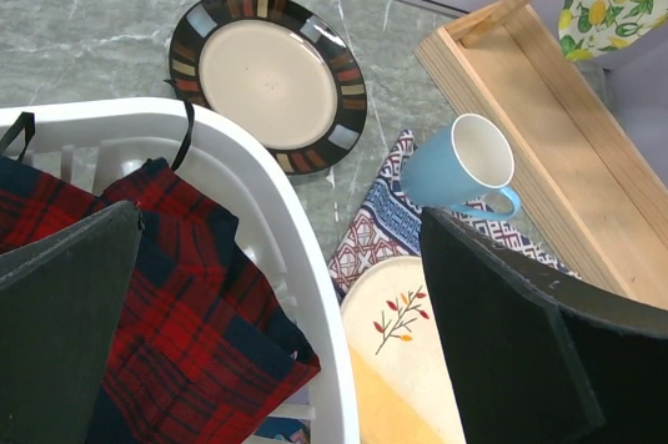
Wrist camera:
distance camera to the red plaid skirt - 253 mm
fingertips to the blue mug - 366 mm
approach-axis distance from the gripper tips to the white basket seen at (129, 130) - 120 mm
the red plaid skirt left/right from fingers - left: 40 mm
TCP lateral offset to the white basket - left: 99 mm
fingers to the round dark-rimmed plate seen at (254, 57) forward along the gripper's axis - 344 mm
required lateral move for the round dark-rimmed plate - left
